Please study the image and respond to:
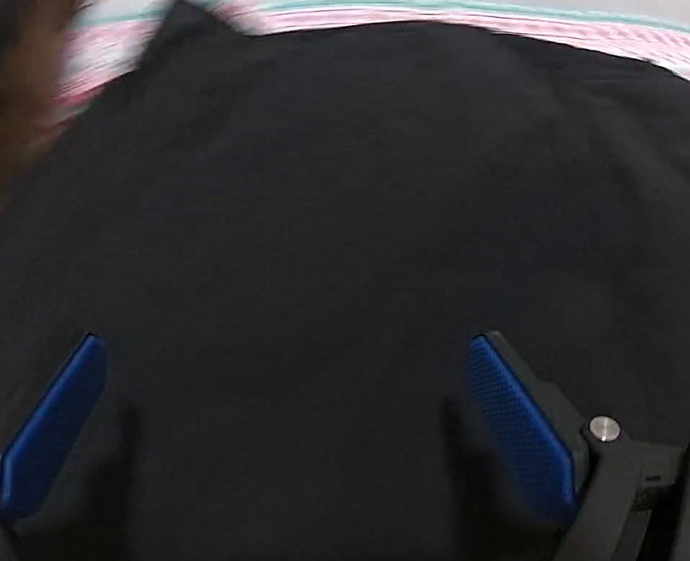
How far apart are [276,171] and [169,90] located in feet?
0.253

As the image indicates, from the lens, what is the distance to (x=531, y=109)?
0.636ft

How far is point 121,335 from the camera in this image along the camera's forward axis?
140 millimetres

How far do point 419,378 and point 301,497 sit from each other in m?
0.054

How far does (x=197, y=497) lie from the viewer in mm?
123

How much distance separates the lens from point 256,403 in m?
0.139

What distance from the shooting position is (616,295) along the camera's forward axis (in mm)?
156

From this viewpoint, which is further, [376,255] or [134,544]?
[376,255]

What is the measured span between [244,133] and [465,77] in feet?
0.376

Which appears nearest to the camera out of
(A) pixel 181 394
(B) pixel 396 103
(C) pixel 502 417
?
(C) pixel 502 417

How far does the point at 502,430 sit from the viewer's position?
0.100 m

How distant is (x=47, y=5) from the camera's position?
0.235 metres

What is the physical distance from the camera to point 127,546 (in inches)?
4.40

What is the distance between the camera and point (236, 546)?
11.7cm

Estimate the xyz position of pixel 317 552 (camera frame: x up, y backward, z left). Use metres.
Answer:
(-0.084, -0.118, 0.005)

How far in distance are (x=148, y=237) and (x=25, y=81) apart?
142 mm

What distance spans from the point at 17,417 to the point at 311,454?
3.48 inches

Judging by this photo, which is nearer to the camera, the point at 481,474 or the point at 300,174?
the point at 481,474

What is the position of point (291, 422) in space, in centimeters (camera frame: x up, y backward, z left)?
(-4.6, -13.7, 1.6)

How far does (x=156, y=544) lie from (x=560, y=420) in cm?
11.9

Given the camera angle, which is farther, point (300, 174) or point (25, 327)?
point (300, 174)

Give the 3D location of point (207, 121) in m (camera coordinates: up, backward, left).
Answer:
(0.072, -0.186, 0.062)

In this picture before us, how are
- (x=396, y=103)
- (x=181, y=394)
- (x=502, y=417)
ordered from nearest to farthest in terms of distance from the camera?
(x=502, y=417)
(x=181, y=394)
(x=396, y=103)
